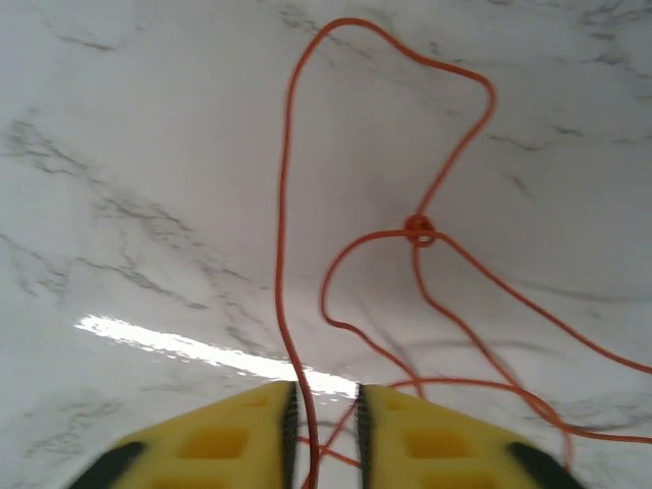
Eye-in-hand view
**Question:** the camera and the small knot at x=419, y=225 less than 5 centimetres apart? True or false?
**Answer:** False.

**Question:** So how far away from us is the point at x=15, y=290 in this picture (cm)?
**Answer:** The range from the camera to the point at x=15, y=290 is 14 centimetres.

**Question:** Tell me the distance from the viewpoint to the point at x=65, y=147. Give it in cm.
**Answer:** In this image, the depth of the point at x=65, y=147 is roughly 13 centimetres.

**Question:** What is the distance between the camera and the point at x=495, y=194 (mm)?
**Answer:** The point at x=495, y=194 sits 129 millimetres from the camera.

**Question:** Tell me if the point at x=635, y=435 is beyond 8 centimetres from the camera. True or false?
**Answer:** True.

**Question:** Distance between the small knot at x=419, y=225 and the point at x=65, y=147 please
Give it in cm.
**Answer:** The distance separating the small knot at x=419, y=225 and the point at x=65, y=147 is roughly 12 centimetres.

